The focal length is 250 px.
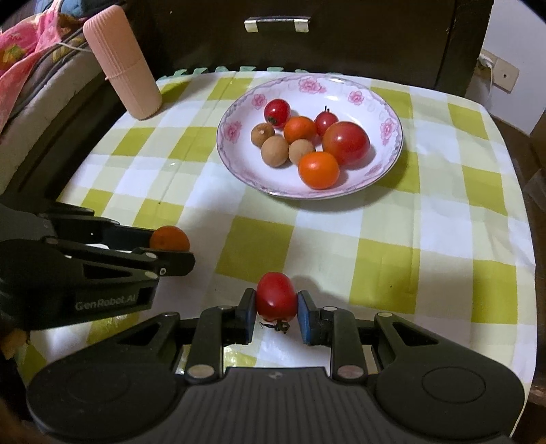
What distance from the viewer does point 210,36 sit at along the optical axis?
0.985 feet

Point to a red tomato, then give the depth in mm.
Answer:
(275, 296), 133 mm

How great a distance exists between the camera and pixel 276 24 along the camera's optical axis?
249 millimetres

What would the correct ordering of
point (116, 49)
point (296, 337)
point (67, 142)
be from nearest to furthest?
point (296, 337)
point (116, 49)
point (67, 142)

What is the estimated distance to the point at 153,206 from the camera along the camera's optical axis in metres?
0.247

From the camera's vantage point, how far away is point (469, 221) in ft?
0.629

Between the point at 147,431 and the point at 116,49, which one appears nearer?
the point at 147,431

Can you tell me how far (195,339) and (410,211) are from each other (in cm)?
20.8

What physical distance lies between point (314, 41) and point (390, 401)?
0.384 metres

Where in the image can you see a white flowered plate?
(392, 113)

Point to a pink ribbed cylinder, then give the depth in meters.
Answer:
(121,65), 0.225 meters

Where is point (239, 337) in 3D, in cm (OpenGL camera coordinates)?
(-1.4, -4.0, -9.6)

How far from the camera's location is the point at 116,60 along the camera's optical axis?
0.216 meters

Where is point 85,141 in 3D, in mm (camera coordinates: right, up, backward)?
(-310, 157, -308)

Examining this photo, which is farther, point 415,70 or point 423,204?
point 415,70

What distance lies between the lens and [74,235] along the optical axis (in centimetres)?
13.5

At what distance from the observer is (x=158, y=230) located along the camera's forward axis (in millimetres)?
179

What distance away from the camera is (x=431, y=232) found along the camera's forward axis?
0.196 meters

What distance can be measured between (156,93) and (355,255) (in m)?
0.346

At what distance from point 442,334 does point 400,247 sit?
8.3 centimetres

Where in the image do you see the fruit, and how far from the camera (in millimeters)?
[169,238], 177 millimeters
